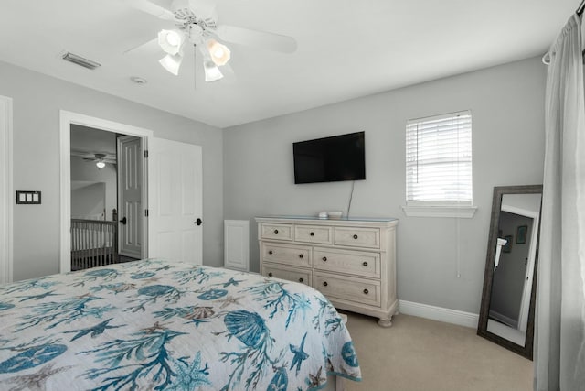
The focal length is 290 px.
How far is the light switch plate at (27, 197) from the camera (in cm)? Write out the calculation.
Opposite edges: (15, 197), (41, 197)
Physical span ≈ 23.4 cm
Span in pixels = 41 - 15 = 26 px
Distance from the camera = focal length · physical span / span in pixels = 290 · 23.4 / 26 = 261.0 cm
